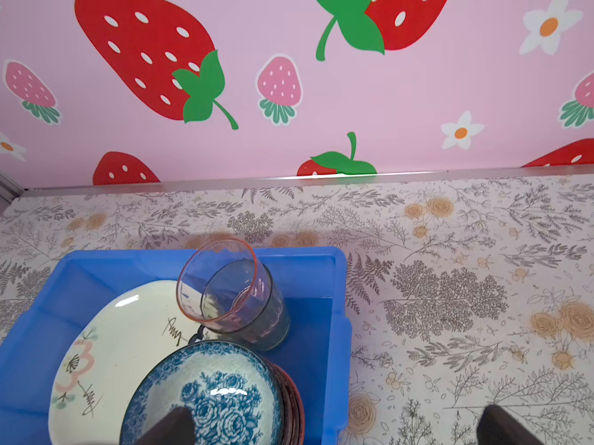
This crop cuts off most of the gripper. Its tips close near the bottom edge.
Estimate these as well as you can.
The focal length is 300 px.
### Left of the end effector or right of it, where's the blue-white bowl seen at column 213, row 377?
left

### In the photo, does the cup seen at column 213, row 270 appear to the left of the hand? (yes/no)
yes

### I need the distance from the fingertips to the cream floral plate seen at column 139, row 327. (in m) Just the number.
0.38

### Give me the depth of the blue-white bowl seen at column 213, row 377. (in m) Just the number.
0.27

### Moving forward 0.16 m along where it's aimed, does the hand stay short of the cup seen at column 213, row 270? (yes/no)
yes

